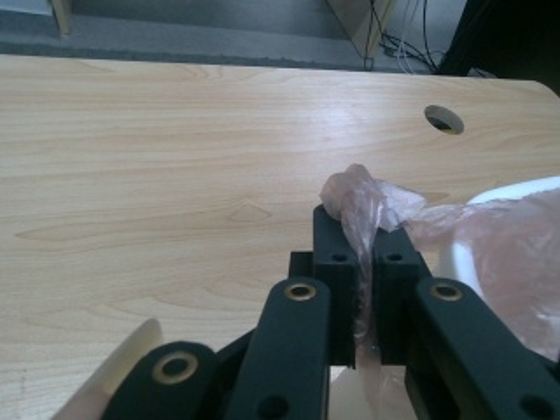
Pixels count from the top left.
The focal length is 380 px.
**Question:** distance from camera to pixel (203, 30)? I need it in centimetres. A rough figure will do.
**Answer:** 149

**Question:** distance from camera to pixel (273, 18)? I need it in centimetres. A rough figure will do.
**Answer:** 167

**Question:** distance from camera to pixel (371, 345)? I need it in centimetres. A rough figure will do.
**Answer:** 8

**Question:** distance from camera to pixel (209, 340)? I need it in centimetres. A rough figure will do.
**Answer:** 22

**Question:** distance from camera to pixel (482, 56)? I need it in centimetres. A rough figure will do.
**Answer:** 134

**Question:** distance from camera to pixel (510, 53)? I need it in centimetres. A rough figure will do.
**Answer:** 128

